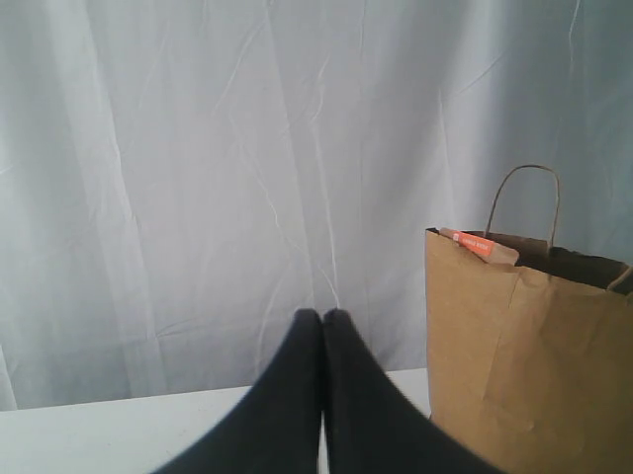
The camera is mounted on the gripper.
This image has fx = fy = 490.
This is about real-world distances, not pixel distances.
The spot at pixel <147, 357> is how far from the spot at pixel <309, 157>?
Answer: roughly 43.0 cm
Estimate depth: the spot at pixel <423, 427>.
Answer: roughly 7.1 cm
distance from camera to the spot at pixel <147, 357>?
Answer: roughly 82.1 cm
